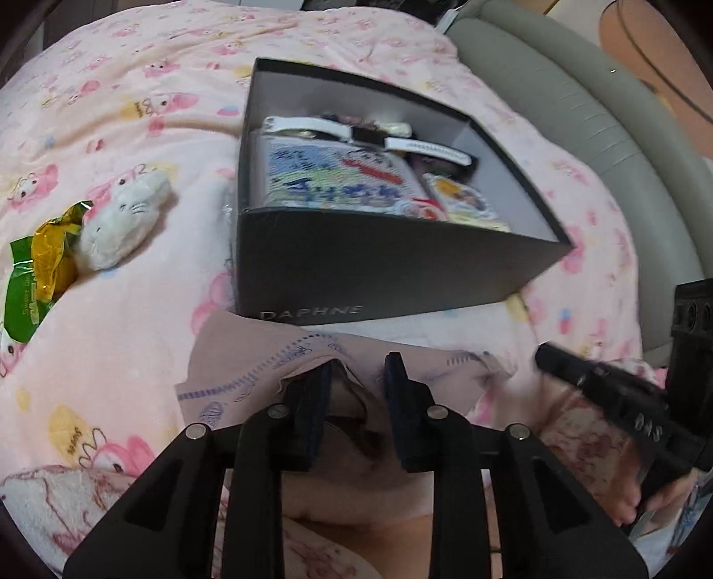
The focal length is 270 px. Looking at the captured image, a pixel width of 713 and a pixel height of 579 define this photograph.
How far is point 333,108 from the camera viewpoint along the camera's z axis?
0.269 meters

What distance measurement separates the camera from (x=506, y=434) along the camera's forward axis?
6.3 cm

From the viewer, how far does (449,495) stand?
46 millimetres

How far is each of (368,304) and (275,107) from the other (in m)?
0.243

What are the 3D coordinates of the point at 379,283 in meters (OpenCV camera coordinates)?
(0.016, -0.004, 0.170)

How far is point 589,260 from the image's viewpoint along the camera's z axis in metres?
0.311

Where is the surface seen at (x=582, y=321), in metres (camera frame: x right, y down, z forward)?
(0.329, 0.045, 0.292)

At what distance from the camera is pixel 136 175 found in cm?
18.4

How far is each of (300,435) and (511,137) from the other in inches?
24.22

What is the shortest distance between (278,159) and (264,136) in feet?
0.138

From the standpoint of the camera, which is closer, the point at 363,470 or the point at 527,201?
the point at 363,470

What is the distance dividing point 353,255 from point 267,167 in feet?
0.449

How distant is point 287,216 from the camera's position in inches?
3.98

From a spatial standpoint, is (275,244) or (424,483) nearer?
(275,244)

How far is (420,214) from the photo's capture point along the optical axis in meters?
0.237

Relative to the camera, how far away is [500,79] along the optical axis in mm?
667

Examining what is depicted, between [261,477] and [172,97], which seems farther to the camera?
[172,97]

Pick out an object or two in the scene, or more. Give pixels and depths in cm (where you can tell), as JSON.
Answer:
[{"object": "white plush toy", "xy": [123, 219], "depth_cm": 13.8}, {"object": "pink cartoon blanket", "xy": [133, 111]}, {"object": "beige patterned cloth", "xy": [267, 365]}, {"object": "black box", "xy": [379, 263], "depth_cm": 15.0}]
